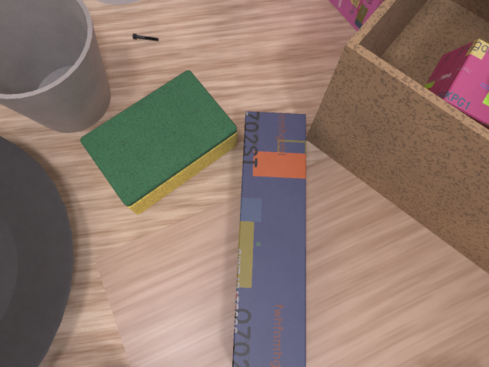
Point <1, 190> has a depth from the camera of 28.2cm.
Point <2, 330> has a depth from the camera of 25.7cm.
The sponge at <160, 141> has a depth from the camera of 27.0cm.
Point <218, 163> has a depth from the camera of 30.1cm.
